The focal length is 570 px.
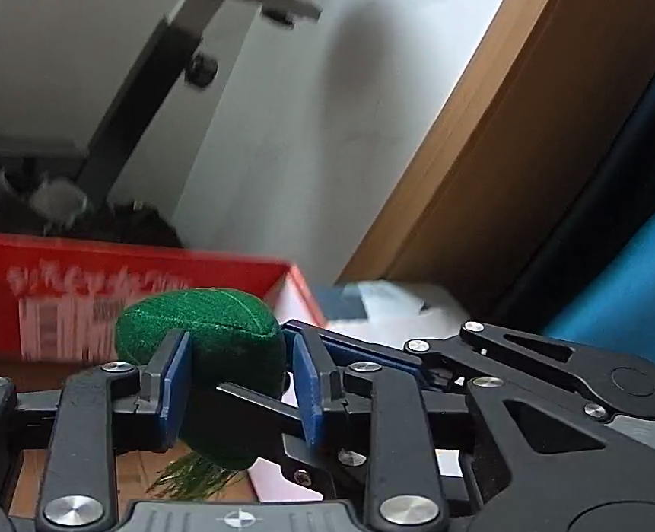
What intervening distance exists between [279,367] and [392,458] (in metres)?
0.084

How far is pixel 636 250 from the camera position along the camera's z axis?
1.817 ft

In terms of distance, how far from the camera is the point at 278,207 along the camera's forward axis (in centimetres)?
95.7

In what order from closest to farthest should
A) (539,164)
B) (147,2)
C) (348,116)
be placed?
(539,164) → (348,116) → (147,2)

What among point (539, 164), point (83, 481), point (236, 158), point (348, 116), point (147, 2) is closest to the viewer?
point (83, 481)

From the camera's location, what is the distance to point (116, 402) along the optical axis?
0.099 metres

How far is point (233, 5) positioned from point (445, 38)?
523 millimetres

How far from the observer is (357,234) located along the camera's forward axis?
0.791m

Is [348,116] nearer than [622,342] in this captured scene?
No

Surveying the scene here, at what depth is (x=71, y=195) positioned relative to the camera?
0.622 m

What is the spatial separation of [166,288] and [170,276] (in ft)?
0.037

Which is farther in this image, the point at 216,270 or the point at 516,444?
the point at 216,270

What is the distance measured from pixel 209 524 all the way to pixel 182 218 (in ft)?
4.160

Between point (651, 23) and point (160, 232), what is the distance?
40.54 inches

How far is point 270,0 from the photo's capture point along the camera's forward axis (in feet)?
2.378

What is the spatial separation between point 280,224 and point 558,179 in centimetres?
45.6

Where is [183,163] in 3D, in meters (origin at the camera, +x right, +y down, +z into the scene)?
(-0.316, -0.226, 1.212)

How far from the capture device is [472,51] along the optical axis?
62.3 cm

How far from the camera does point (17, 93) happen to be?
0.896 meters

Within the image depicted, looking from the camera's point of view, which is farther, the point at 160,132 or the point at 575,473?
the point at 160,132

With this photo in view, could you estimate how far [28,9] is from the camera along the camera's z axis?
0.804 m

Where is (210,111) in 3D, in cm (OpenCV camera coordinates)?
(-24.4, -32.5, 114.9)

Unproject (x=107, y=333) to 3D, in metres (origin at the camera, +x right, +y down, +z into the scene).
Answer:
(-0.161, 0.053, 0.396)
